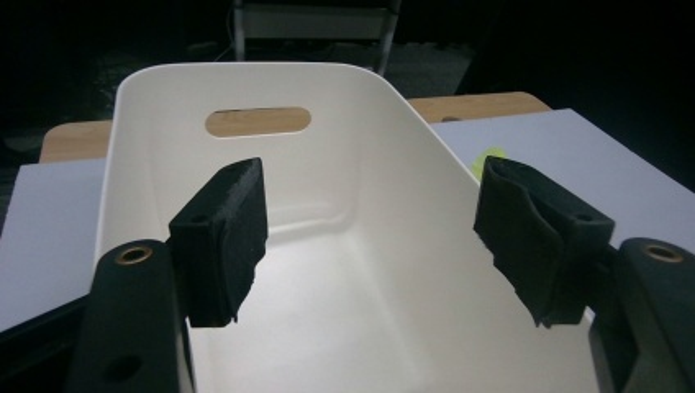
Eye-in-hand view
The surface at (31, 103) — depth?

1193 millimetres

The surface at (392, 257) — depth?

297 millimetres

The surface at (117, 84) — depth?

1510 millimetres

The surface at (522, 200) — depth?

86 millimetres

